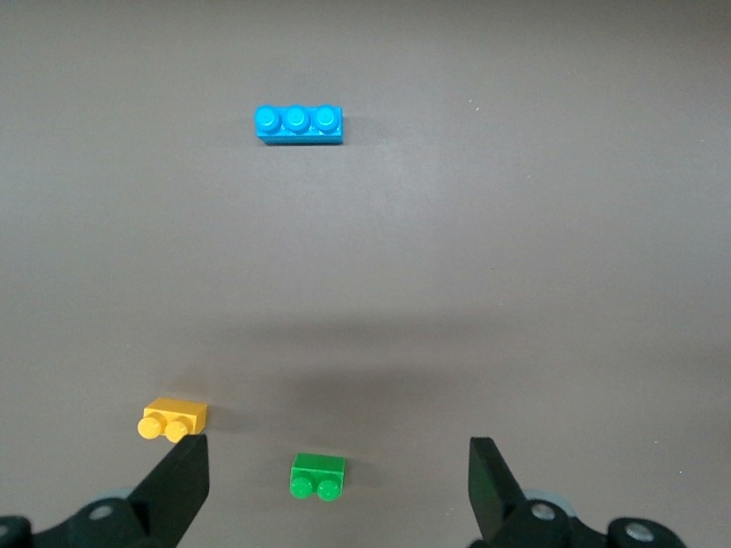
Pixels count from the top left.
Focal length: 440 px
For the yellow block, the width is 7 cm.
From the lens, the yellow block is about 52 cm away.
